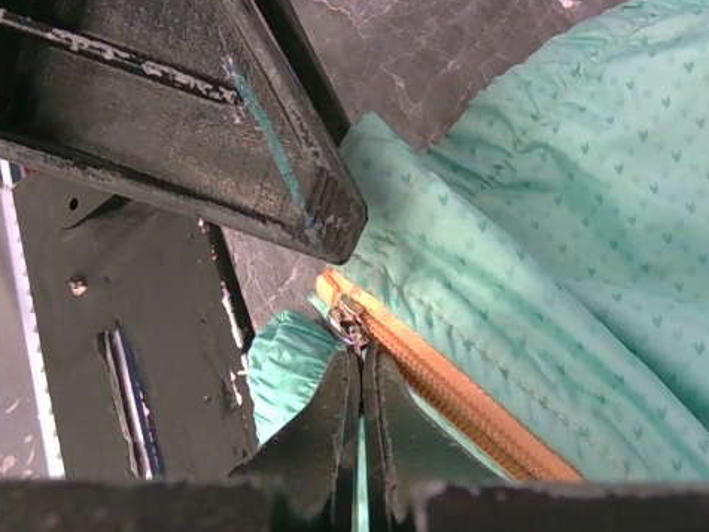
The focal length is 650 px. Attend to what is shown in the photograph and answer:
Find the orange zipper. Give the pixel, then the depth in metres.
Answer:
(443, 394), 0.137 metres

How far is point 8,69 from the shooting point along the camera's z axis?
0.410ft

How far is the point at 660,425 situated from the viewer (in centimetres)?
14.1

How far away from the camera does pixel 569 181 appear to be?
17.4 cm

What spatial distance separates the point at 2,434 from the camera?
325mm

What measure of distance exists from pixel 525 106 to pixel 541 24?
2.37 inches

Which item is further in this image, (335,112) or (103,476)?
(103,476)

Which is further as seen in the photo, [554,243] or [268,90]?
[554,243]

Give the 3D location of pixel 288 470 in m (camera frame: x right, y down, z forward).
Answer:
(-0.008, 0.026, 0.080)

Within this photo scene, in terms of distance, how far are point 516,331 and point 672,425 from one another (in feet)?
0.14

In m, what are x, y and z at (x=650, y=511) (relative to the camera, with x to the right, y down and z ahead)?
(0.015, 0.013, 0.032)

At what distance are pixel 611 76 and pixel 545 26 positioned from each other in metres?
0.06

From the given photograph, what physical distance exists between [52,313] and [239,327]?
0.12m

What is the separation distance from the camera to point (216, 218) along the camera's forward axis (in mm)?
126

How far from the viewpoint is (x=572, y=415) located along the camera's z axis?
13.9 centimetres

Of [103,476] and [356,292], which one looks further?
[103,476]

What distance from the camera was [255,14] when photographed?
0.12 metres

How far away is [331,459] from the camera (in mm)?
83
